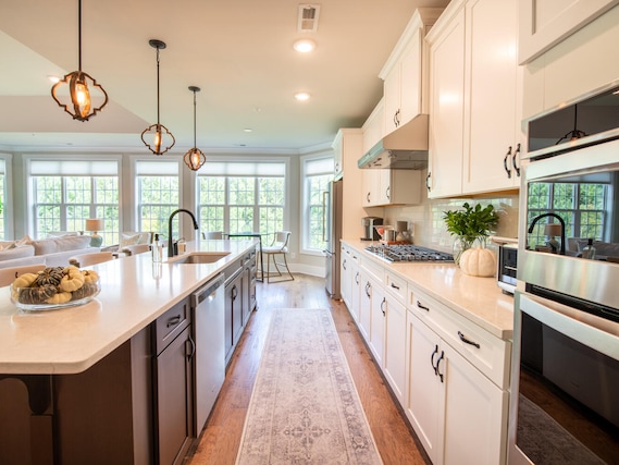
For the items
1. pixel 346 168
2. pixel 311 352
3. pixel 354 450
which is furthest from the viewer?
pixel 346 168

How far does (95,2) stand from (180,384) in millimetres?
2482

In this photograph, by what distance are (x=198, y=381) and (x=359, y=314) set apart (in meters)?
1.81

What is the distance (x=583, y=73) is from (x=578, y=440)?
2.67 feet

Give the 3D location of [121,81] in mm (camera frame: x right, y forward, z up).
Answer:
(-2027, 3237, 1626)

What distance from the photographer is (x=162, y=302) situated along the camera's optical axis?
1243mm

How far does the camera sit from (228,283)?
241 centimetres

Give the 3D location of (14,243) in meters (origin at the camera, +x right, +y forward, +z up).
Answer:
(-3.95, 3.99, -0.15)

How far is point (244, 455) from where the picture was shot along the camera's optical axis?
1.59m

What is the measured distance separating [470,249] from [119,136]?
6.12 meters

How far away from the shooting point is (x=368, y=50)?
8.73ft

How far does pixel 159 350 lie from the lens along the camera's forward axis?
1.19 metres

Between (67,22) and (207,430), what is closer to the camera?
(207,430)

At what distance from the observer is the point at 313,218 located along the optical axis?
646cm

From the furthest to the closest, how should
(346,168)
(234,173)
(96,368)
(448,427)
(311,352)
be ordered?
1. (234,173)
2. (346,168)
3. (311,352)
4. (448,427)
5. (96,368)

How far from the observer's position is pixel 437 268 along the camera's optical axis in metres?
1.99

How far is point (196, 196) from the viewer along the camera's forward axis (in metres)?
6.55

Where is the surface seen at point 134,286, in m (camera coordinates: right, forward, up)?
(-0.88, 1.50, -0.27)

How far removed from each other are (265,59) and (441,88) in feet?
5.31

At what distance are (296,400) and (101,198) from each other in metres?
6.54

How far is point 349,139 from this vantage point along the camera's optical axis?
432cm

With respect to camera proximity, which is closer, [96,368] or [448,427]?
[96,368]

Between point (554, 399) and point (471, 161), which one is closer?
point (554, 399)
